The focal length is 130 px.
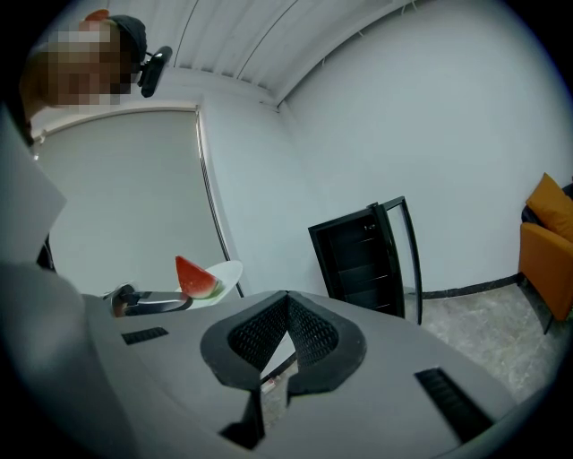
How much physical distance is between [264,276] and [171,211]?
0.825m

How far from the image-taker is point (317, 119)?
118.4cm

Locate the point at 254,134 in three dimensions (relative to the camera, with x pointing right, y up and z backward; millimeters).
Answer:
(-322, 898, -1139)

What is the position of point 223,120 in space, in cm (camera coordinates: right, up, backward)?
(-58.4, 96.8, -96.2)

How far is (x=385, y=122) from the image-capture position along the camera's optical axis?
78.2 cm

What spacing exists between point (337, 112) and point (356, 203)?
0.904 metres

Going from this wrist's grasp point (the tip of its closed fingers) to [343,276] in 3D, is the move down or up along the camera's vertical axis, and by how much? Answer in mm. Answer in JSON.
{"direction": "down", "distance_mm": 305}

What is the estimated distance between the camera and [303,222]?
125.9 cm

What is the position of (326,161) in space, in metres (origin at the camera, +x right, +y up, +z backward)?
(0.390, 0.670, -1.267)

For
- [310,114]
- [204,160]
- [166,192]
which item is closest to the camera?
[166,192]

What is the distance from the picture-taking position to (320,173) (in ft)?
4.420

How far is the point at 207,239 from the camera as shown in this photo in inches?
36.15

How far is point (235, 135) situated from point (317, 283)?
1.528m

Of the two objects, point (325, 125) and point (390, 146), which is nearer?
point (390, 146)

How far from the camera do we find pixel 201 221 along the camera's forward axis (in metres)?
0.919

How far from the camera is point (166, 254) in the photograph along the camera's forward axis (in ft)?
2.370

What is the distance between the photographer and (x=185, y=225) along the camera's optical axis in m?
0.842

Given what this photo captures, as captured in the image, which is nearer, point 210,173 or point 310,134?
point 210,173

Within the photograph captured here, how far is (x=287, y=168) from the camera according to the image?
129.5 centimetres

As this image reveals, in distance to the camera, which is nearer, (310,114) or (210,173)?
(210,173)

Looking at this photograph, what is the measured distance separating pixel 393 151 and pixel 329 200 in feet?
2.450

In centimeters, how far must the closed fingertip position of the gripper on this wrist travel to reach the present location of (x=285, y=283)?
95.9

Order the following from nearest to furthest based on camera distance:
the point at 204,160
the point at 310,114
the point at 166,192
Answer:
1. the point at 166,192
2. the point at 204,160
3. the point at 310,114

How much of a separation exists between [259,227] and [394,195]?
1121mm

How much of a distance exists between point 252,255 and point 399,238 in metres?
0.994

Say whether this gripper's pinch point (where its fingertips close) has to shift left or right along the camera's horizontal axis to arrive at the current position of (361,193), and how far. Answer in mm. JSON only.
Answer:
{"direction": "right", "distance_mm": 675}

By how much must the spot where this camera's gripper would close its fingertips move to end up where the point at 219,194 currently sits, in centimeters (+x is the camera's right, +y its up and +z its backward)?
(-45.6, 27.5, -74.0)
